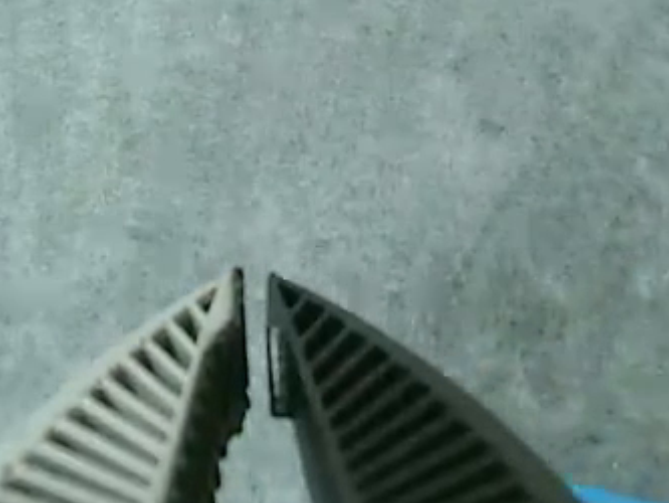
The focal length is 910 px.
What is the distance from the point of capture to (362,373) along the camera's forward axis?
4.38 inches

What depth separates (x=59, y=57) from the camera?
235mm

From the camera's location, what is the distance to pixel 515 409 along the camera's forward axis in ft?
0.662

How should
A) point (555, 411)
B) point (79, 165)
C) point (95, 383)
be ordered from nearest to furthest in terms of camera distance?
point (95, 383) → point (555, 411) → point (79, 165)

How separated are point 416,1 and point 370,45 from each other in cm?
2.0

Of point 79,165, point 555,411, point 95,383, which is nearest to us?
point 95,383

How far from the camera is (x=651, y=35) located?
0.240m

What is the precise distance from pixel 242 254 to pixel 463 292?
53mm

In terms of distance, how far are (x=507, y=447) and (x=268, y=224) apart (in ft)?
0.427

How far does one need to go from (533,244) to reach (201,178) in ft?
0.269

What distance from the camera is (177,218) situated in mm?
218

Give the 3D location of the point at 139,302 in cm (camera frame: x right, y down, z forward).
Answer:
(-4.5, 1.2, 21.0)

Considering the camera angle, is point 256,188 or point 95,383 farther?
point 256,188

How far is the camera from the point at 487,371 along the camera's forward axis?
20.5 centimetres

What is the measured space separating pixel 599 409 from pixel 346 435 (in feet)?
0.388

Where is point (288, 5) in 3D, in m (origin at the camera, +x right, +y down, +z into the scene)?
(-0.013, -0.067, 0.242)

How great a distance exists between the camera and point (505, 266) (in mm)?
214

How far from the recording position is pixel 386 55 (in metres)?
0.236

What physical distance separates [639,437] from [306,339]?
0.367 ft

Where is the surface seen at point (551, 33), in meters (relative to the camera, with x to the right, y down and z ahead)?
(0.058, -0.059, 0.240)

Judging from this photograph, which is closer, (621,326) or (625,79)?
(621,326)

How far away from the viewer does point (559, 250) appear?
0.216 m

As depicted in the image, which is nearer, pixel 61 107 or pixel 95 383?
pixel 95 383
